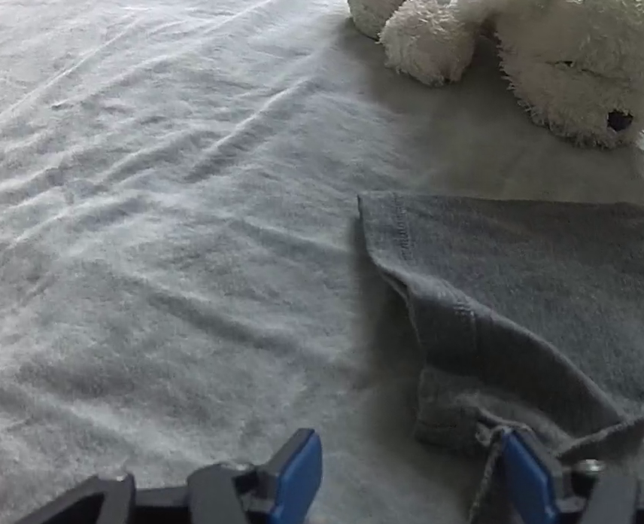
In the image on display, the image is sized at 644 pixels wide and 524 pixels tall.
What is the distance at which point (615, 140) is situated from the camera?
0.336 metres

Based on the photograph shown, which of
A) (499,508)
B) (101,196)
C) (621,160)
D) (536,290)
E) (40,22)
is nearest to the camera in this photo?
(499,508)

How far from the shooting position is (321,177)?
0.286m

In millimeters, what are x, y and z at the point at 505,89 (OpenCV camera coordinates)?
(127, -125, 375)

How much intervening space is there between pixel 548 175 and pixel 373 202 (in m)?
0.116

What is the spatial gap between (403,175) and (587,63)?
0.148 m

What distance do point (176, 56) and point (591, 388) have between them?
0.341 m

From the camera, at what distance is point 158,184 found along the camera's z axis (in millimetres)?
274

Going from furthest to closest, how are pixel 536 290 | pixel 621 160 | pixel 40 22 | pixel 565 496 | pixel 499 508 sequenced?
pixel 40 22
pixel 621 160
pixel 536 290
pixel 499 508
pixel 565 496

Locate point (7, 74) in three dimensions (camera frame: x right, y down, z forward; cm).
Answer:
(-24.8, -14.6, 37.1)

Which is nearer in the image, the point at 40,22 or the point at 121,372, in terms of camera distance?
the point at 121,372

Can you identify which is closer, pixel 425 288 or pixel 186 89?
pixel 425 288

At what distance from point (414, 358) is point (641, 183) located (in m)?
0.217

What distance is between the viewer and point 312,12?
0.458 meters

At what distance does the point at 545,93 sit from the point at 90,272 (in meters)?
0.284

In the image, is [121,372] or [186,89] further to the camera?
[186,89]

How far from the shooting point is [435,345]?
0.640 feet

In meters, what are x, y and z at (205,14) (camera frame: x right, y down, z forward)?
(-0.106, -0.212, 0.448)

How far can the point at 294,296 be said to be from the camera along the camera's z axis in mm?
228

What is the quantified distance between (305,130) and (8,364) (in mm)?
198

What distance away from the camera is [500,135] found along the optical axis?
333mm

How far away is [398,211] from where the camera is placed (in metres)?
0.262

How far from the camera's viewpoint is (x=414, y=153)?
0.309 meters
